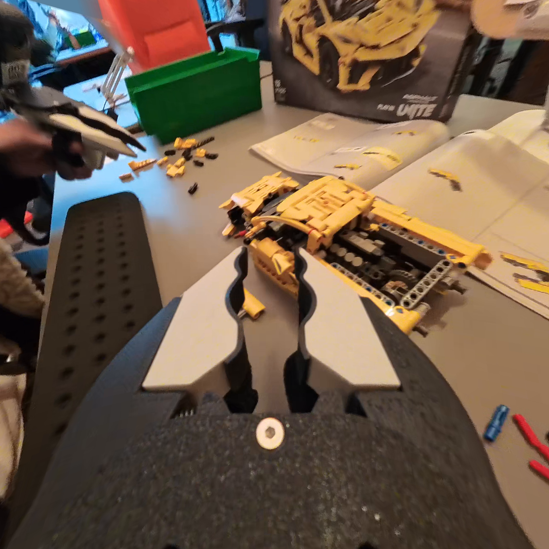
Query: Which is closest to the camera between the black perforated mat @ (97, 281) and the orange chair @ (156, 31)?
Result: the black perforated mat
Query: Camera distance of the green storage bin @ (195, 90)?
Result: about 19.1 in
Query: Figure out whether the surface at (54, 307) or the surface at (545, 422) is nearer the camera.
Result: the surface at (545, 422)
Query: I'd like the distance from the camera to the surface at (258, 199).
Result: about 10.2 in
